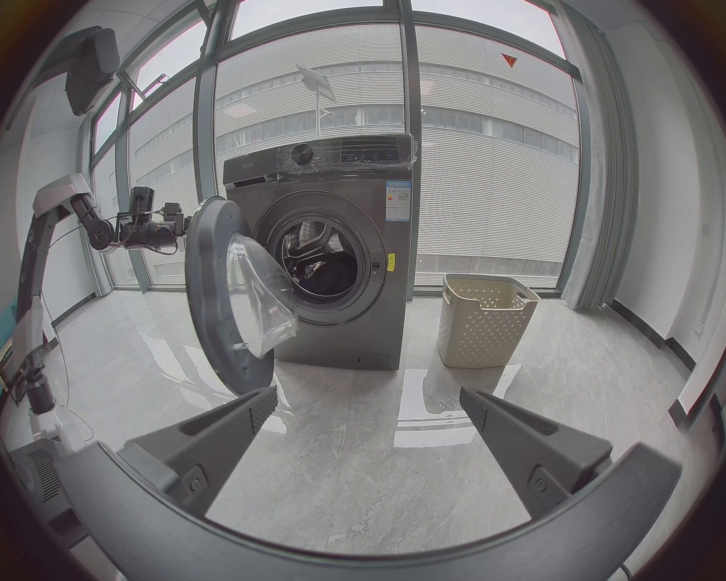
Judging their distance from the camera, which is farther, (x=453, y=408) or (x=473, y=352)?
(x=473, y=352)

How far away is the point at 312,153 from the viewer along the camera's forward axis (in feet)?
1.462

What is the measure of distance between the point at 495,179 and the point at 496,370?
113.0 centimetres

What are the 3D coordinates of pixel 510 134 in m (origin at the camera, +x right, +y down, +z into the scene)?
(0.933, -0.992, 0.848)

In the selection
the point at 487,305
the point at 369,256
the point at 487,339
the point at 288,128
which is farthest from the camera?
the point at 288,128

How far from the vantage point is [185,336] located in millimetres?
944

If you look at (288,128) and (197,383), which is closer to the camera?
(197,383)

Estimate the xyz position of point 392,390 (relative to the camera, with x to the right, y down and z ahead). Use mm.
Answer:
(111, 382, 694)

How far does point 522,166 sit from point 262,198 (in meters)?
1.515

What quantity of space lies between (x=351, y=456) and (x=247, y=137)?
1.820m

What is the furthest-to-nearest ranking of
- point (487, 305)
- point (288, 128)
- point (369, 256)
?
point (288, 128)
point (487, 305)
point (369, 256)

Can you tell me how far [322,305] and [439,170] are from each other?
1.037m

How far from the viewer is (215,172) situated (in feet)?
3.714

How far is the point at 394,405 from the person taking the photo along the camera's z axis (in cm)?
63.6

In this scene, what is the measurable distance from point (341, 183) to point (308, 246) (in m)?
0.225

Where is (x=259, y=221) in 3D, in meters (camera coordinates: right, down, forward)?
(-0.326, -0.217, 0.552)

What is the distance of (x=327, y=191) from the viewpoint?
1.629 feet

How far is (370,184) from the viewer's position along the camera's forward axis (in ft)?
1.567

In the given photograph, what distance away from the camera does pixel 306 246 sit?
2.005 ft

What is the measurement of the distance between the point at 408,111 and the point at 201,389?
5.606 ft

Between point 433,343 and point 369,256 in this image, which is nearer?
point 369,256

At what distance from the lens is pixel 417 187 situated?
3.335 ft

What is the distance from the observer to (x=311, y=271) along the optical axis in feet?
2.170
